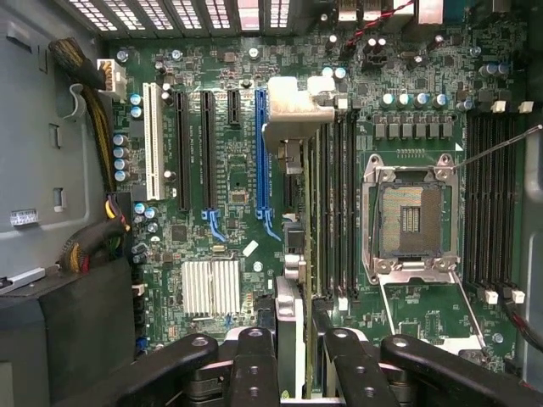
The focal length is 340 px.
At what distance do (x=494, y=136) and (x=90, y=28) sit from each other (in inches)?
12.21

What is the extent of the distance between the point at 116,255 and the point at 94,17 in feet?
0.531

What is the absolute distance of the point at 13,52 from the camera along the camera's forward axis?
0.552 feet

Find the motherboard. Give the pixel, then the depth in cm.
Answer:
(229, 182), 26.0 cm

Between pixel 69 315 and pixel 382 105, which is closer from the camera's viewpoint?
pixel 69 315

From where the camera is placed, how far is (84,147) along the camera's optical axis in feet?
0.757

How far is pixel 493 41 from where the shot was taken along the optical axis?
255mm

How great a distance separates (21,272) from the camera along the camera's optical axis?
0.556 ft

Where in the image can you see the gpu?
(292, 127)

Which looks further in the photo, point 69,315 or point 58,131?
point 58,131

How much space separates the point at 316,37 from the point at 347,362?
0.782ft

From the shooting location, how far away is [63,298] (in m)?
0.166

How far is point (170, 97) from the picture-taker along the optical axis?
24.9cm

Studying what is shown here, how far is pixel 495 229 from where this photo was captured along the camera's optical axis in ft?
0.853

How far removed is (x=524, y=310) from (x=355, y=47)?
0.804 ft

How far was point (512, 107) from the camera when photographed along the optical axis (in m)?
0.241

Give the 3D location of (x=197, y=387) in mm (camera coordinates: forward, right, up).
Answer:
(93, -21, -50)

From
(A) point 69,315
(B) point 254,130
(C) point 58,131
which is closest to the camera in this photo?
(A) point 69,315

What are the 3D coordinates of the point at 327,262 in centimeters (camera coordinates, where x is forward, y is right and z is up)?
(26.1, 4.5, -4.3)
